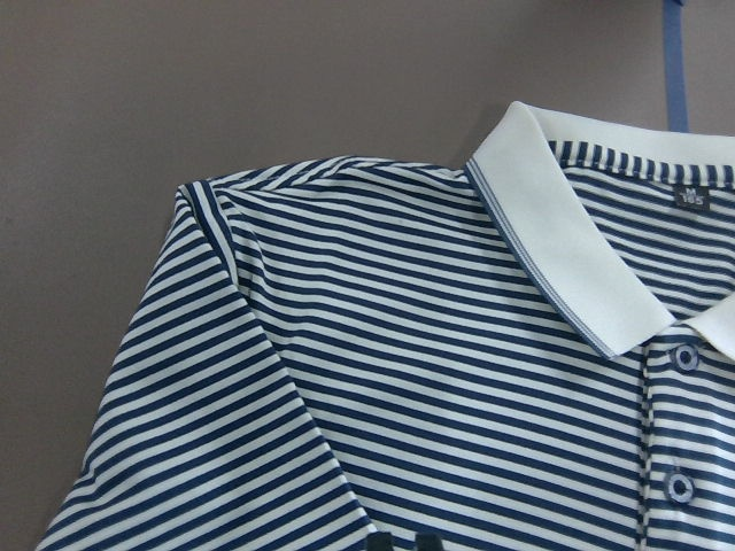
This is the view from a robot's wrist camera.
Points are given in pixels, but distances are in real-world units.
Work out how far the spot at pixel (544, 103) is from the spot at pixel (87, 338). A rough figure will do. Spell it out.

nine inches

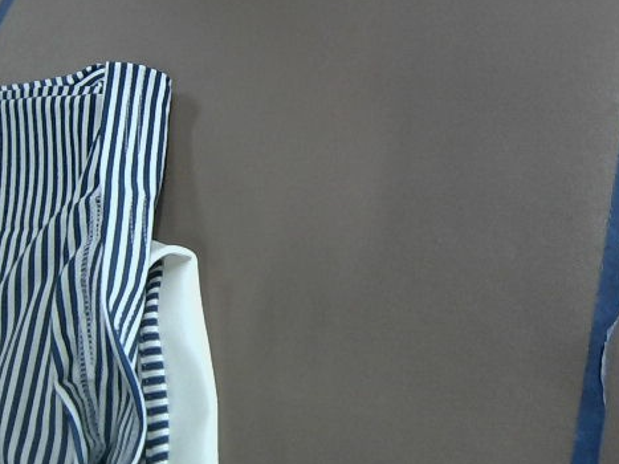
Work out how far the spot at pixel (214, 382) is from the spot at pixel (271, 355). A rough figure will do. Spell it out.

one inch

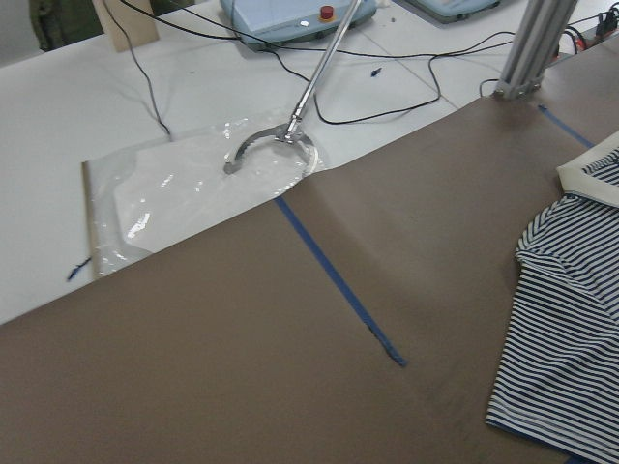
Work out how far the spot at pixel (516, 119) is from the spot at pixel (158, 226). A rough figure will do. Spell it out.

twenty-one inches

